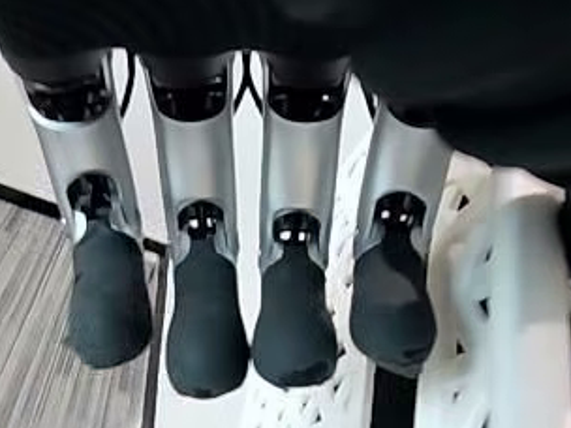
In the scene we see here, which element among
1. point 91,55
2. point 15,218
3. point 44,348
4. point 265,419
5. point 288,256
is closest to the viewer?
point 91,55

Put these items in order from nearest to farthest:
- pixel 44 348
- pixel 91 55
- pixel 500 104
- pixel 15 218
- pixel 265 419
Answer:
1. pixel 500 104
2. pixel 91 55
3. pixel 265 419
4. pixel 44 348
5. pixel 15 218

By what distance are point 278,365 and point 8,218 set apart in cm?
137.4

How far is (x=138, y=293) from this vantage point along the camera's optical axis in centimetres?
10.8

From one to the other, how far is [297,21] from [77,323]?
0.218ft

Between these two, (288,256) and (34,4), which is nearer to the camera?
(34,4)

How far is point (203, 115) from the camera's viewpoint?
0.106 m

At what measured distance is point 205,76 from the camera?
10.1 centimetres

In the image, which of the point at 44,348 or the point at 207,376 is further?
the point at 44,348

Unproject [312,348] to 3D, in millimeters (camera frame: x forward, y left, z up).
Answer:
(105, -5, -25)

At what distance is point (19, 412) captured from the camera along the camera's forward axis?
0.838 m

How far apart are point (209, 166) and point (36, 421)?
87.2 cm

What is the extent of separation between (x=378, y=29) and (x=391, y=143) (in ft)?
0.105

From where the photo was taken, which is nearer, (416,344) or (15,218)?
(416,344)

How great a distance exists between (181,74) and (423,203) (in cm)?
4.6

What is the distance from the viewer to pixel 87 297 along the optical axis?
105 millimetres

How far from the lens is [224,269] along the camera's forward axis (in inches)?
4.66

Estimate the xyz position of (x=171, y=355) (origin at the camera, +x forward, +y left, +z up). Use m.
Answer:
(0.113, 0.023, -0.028)

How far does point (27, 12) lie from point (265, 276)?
0.061 m

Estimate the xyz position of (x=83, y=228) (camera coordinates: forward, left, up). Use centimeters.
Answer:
(11.1, 3.8, -0.3)

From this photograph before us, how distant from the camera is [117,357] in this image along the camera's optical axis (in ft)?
0.340

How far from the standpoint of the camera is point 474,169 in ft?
0.422

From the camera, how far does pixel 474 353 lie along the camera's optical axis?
0.337 feet
